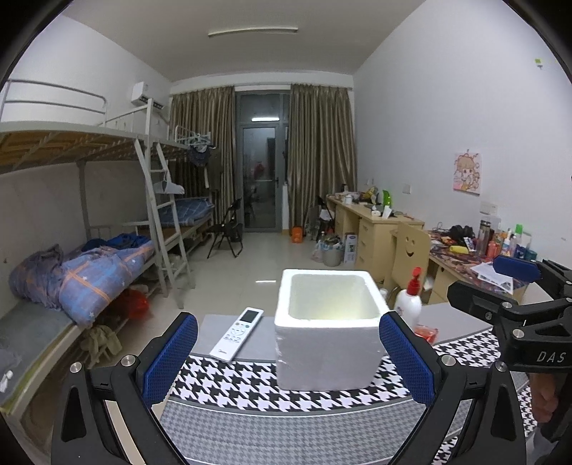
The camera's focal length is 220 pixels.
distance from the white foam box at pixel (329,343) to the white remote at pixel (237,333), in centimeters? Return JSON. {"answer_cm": 24.5}
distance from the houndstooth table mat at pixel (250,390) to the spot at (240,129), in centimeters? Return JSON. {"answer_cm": 402.3}
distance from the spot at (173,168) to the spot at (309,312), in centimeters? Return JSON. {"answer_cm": 398.1}
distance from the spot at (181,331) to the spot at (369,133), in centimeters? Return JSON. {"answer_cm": 356.1}
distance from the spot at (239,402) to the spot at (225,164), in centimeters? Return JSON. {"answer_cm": 372.7}
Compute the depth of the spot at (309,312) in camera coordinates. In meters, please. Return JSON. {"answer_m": 0.449}
